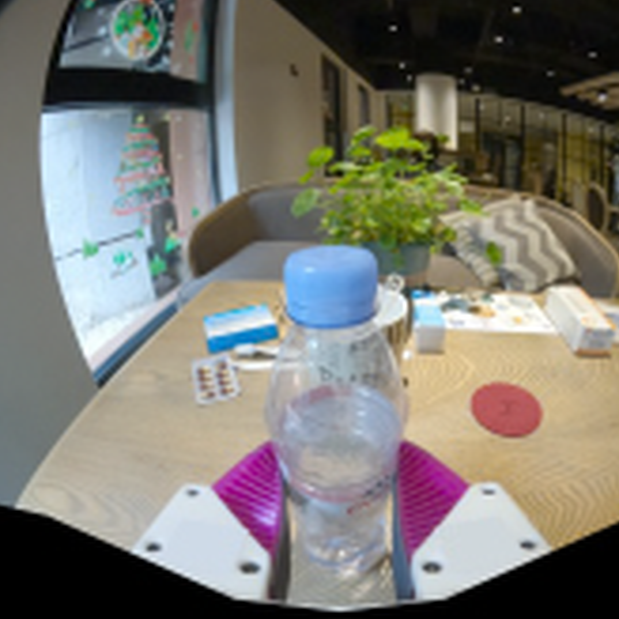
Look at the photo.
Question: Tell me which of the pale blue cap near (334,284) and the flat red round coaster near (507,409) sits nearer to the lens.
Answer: The pale blue cap.

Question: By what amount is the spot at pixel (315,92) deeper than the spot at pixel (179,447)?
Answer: 2.541 m.

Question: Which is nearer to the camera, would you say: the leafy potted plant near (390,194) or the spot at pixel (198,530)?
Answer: The spot at pixel (198,530).

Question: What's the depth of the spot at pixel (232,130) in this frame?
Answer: 1.594 m.

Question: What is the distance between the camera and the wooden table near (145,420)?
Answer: 0.334 m.

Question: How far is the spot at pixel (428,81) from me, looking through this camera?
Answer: 3.867 m.

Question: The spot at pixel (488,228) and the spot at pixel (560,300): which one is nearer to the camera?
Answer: The spot at pixel (560,300).

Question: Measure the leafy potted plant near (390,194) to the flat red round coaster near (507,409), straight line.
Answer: 0.338 m.

